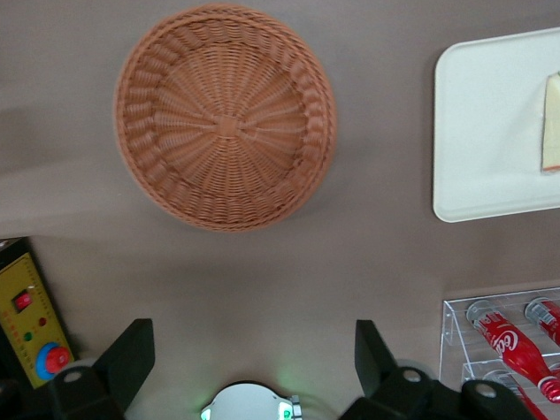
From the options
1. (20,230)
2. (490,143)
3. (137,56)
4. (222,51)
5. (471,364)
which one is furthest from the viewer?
(471,364)

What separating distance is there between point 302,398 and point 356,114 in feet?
1.87

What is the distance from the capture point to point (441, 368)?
0.67 m

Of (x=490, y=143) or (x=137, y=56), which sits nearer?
(x=137, y=56)

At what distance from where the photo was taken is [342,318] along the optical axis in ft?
2.07

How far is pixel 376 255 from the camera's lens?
58.4cm

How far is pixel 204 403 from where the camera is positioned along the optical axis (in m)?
0.71

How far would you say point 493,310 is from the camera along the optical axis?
1.930ft

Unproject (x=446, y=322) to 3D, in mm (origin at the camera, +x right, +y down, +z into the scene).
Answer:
(311, 210, 632)

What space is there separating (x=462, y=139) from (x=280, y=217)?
0.982ft

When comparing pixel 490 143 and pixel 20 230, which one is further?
pixel 20 230

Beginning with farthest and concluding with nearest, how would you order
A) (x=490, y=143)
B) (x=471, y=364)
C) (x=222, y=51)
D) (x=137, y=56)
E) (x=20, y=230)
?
(x=471, y=364), (x=20, y=230), (x=490, y=143), (x=222, y=51), (x=137, y=56)

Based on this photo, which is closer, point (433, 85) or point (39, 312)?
point (433, 85)

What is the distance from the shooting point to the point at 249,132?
0.50 metres

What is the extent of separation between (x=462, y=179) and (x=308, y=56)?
312mm

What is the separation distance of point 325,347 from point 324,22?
55.1cm

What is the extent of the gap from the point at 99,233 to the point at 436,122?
55.8cm

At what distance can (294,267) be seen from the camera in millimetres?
591

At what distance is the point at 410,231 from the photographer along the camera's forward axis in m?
0.57

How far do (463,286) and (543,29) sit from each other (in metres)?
0.41

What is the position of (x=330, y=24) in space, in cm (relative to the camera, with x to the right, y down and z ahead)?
(6.8, -24.9, 46.1)

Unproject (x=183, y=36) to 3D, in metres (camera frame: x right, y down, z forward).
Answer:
(-0.121, -0.217, 0.431)

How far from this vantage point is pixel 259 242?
0.57 m
